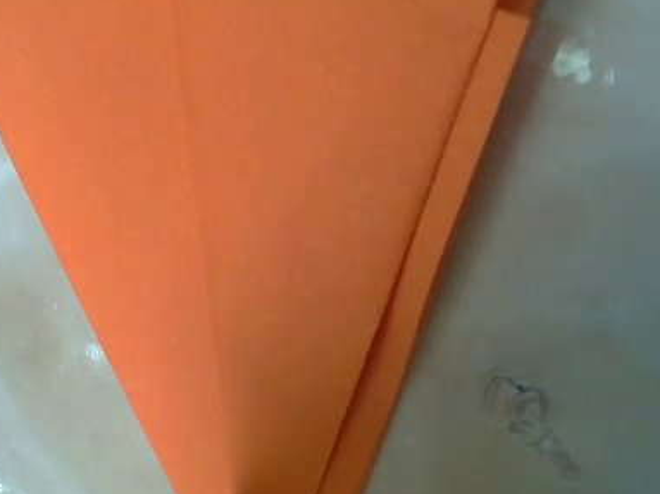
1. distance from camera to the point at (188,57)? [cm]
Around 7.3 centimeters.
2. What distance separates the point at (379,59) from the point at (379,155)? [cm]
The distance is about 0.9 centimeters.
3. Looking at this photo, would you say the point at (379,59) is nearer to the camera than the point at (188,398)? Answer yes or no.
Yes.
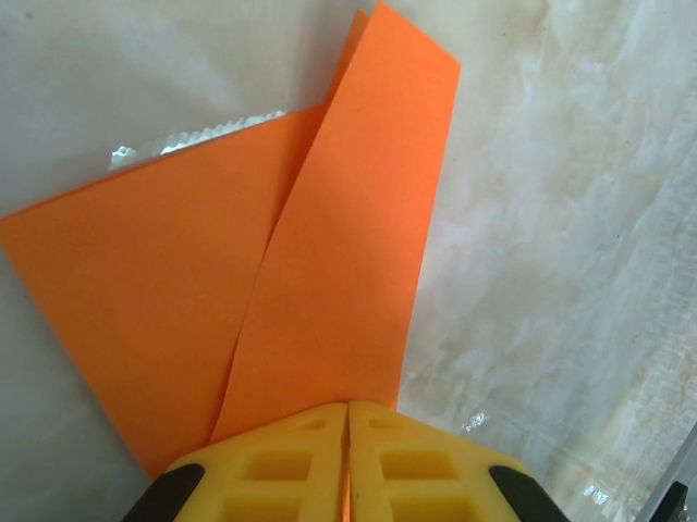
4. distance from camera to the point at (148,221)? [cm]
Around 5.8 centimeters.
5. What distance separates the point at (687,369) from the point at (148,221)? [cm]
The distance is about 39.1 centimeters.
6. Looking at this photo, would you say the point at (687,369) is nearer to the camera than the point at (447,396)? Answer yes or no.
No.
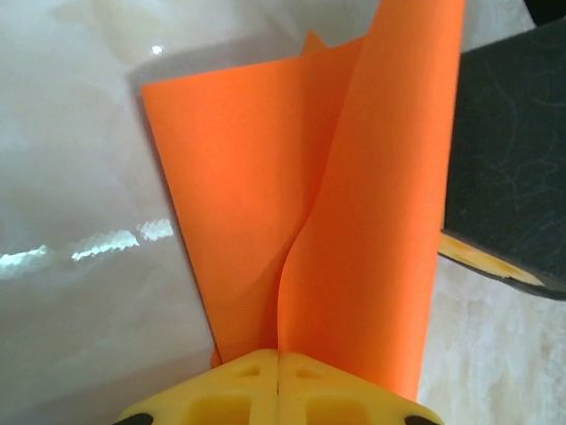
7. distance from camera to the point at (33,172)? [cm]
Around 6.8 centimeters.
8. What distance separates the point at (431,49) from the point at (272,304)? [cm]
The distance is about 6.1 centimeters.
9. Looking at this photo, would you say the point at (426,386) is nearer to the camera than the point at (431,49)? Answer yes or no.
No.
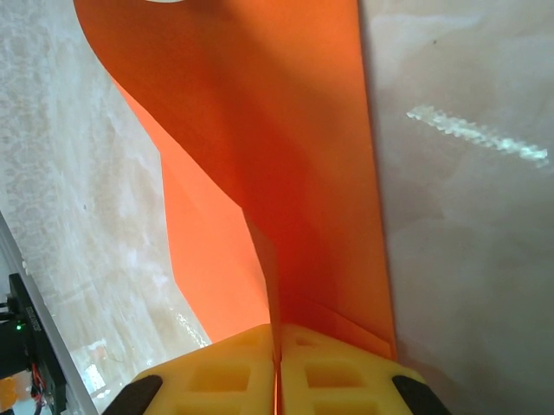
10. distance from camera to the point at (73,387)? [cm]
Around 32.9 centimeters.
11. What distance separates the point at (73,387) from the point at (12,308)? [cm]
The distance is about 14.9 centimeters.
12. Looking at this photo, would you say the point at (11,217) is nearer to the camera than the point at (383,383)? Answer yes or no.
No.
